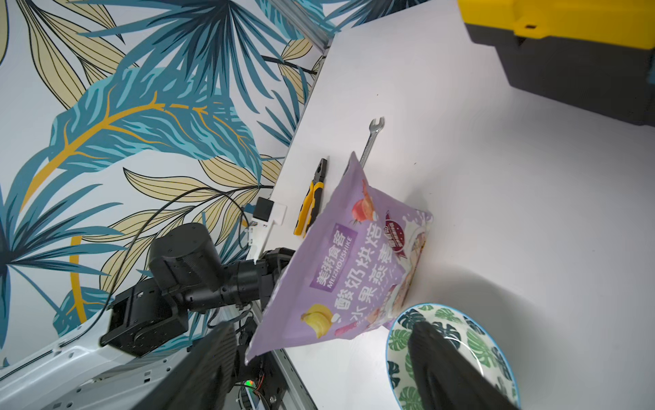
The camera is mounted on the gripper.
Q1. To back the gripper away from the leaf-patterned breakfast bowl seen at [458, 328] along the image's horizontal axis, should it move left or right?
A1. left

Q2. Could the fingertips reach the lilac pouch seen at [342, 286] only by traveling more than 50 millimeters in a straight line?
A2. yes

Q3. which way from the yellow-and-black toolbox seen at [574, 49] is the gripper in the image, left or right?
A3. left

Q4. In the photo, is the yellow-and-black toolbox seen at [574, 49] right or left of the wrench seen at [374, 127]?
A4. right

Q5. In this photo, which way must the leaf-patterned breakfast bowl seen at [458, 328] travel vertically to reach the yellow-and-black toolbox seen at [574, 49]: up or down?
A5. up

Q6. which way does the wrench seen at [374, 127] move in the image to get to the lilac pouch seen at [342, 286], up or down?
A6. down

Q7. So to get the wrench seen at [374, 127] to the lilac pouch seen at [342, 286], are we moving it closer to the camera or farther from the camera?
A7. closer

